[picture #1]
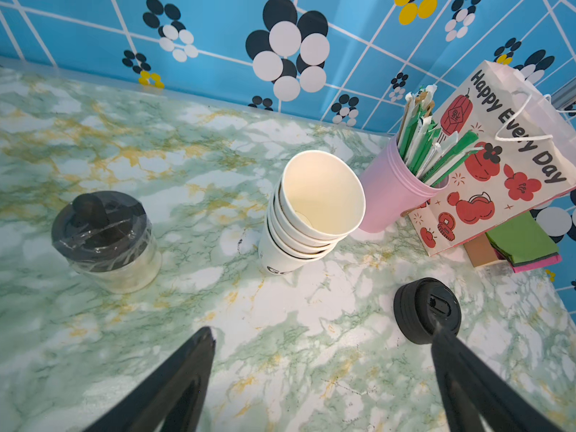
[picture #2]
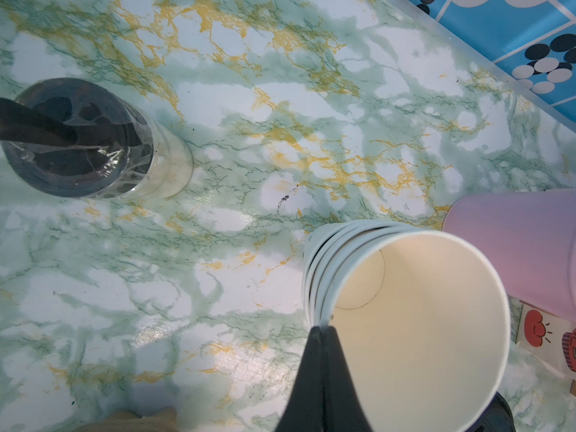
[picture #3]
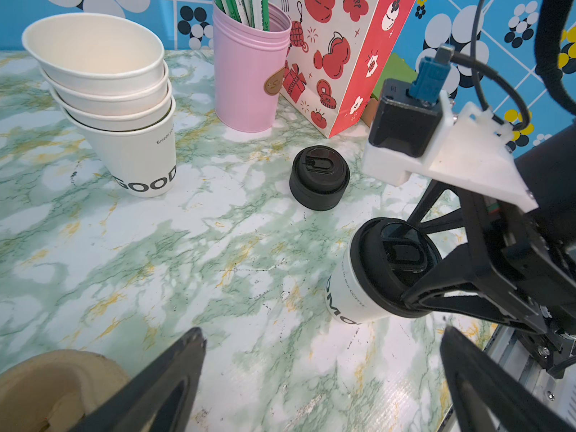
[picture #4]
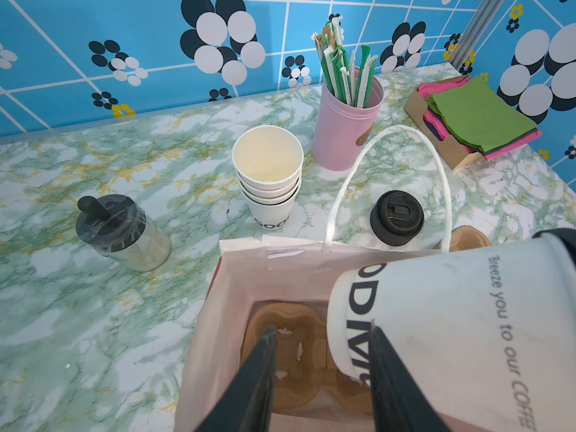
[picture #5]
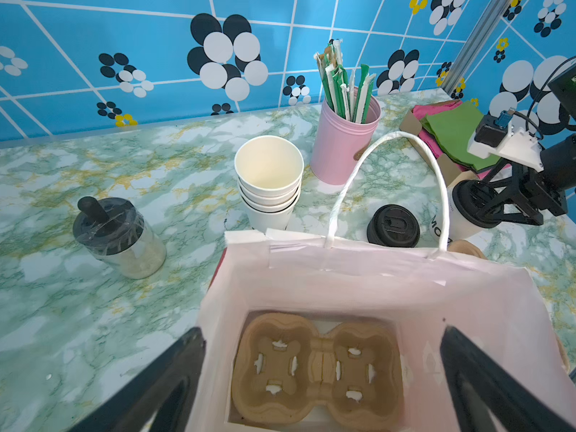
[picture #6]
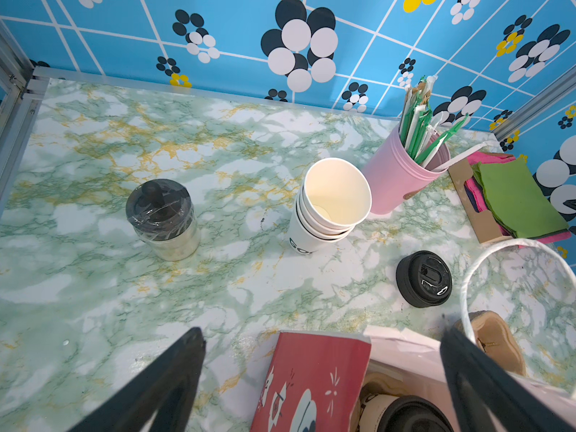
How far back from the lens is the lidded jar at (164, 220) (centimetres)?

The lidded jar at (164, 220) sits 28.3cm from the camera.

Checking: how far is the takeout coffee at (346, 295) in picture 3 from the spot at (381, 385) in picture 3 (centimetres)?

A string stretched from the takeout coffee at (346, 295) in picture 3 to the spot at (381, 385) in picture 3 would measure 12.0cm.

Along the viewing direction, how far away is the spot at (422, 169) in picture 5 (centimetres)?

The photo places the spot at (422, 169) in picture 5 at a depth of 55.2cm.

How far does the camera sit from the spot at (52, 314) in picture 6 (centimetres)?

The camera sees the spot at (52, 314) in picture 6 at a depth of 33.2cm.

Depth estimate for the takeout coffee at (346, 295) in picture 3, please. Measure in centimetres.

The camera sees the takeout coffee at (346, 295) in picture 3 at a depth of 23.6cm.

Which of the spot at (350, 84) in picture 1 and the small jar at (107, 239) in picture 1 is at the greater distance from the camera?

In terms of distance to the camera, between the spot at (350, 84) in picture 1 and the small jar at (107, 239) in picture 1 the larger belongs to the spot at (350, 84) in picture 1.

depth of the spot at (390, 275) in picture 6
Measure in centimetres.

The range from the camera to the spot at (390, 275) in picture 6 is 43.6cm.

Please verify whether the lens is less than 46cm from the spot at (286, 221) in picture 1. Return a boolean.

True

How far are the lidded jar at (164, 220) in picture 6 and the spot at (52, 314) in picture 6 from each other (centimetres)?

Taking depth into account, the lidded jar at (164, 220) in picture 6 and the spot at (52, 314) in picture 6 are 17.9cm apart.

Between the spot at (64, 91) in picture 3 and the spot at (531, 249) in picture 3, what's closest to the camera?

Between the spot at (64, 91) in picture 3 and the spot at (531, 249) in picture 3, the one closer to the camera is the spot at (531, 249) in picture 3.

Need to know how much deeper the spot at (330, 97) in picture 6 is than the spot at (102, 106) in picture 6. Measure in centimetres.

The depth of the spot at (330, 97) in picture 6 exceeds that of the spot at (102, 106) in picture 6 by 12.7cm.

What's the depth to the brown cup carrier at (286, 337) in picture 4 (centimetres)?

The brown cup carrier at (286, 337) in picture 4 appears at a camera distance of 36.6cm.

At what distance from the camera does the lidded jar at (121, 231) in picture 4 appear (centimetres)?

Looking through the camera, the lidded jar at (121, 231) in picture 4 is about 31.4cm away.

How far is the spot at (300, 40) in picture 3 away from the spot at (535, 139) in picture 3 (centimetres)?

distance from the spot at (300, 40) in picture 3 to the spot at (535, 139) in picture 3 is roughly 60.7cm

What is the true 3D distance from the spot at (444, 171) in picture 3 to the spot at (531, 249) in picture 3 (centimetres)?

Straight-line distance, the spot at (444, 171) in picture 3 to the spot at (531, 249) in picture 3: 5.0cm.

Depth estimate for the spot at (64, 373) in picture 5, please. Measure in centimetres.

The distance between the camera and the spot at (64, 373) in picture 5 comes out to 34.4cm.

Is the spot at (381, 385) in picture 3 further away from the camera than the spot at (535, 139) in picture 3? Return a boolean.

False

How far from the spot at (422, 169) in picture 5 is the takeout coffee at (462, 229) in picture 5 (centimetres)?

The distance separating the takeout coffee at (462, 229) in picture 5 and the spot at (422, 169) in picture 5 is roughly 21.0cm.

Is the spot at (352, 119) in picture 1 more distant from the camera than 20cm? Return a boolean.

True

